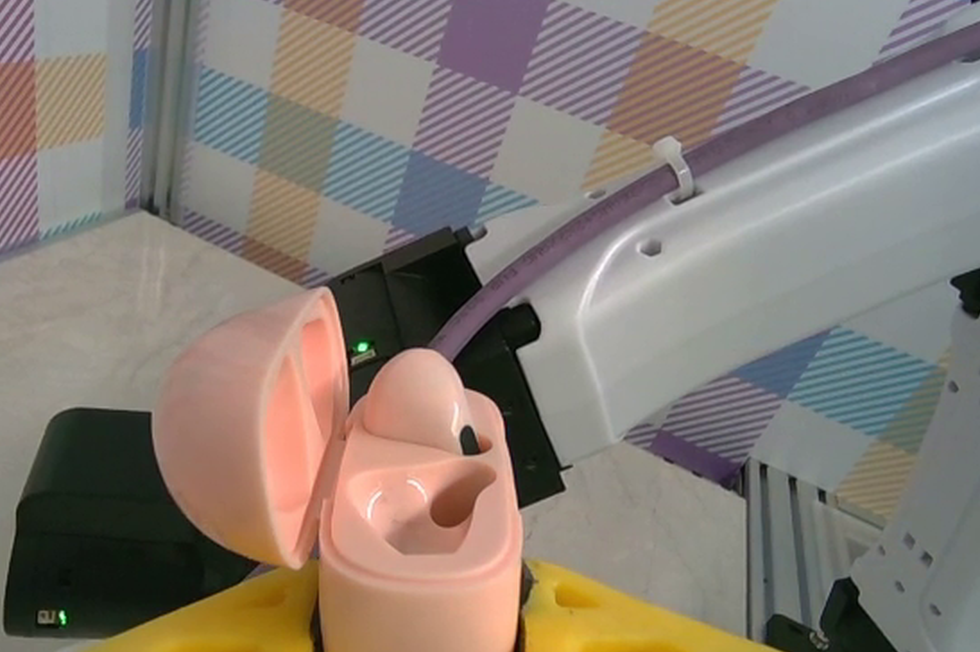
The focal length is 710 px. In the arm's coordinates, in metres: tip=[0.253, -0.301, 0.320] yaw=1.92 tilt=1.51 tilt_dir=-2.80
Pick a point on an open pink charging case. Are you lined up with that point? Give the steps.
Open pink charging case: at (414, 532)
Going straight down, the gripper lands at: (420, 603)
Gap right in the picture ≈ -0.006 m
Gap up in the picture ≈ -0.006 m (measured in the arm's xy plane; from this camera angle, the point appears above the landing spot)
Picture right, in the arm's axes = (cos(yaw), sin(yaw)) = (cos(1.92), sin(1.92)) = (-0.342, 0.940)
Picture up, in the arm's axes = (-sin(yaw), cos(yaw)) = (-0.940, -0.342)
Move = gap right × picture right + gap up × picture up = -0.006 × (-0.342, 0.940) + (-0.006) × (-0.940, -0.342) = (0.008, -0.004) m
Target = tip + move = (0.253, -0.301) + (0.008, -0.004) = (0.261, -0.305) m
Length of the move = √(0.008² + (-0.004)²) = 0.009 m
Lined up (within 0.02 m)? 0.009 < 0.02, so yes
